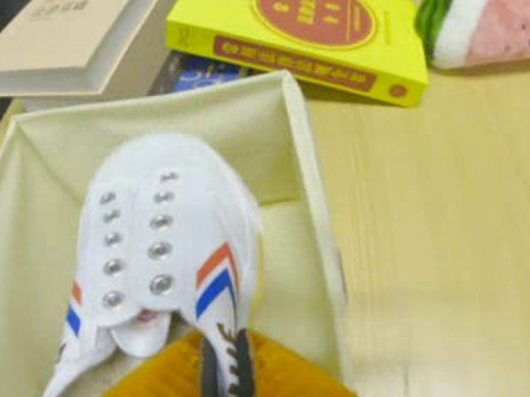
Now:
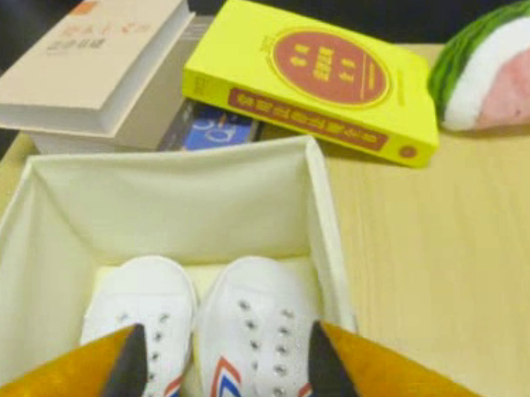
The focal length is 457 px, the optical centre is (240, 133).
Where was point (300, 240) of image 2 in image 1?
[289, 183]
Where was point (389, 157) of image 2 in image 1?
[379, 97]
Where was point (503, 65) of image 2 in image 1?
[489, 2]
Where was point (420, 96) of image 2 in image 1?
[407, 36]
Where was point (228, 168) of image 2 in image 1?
[206, 109]
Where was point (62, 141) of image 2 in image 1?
[50, 102]
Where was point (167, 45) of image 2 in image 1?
[150, 2]
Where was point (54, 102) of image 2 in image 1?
[40, 65]
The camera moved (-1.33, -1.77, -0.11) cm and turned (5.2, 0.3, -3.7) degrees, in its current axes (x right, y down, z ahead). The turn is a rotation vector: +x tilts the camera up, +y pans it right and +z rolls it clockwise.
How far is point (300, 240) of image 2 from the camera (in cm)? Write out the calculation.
In image 1: (289, 183)
Lens distortion: too large to triangulate
Depth by eye ≈ 33.5 cm
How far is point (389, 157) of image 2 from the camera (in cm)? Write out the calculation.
In image 1: (379, 97)
Lens distortion: too large to triangulate
Depth by eye ≈ 45.4 cm
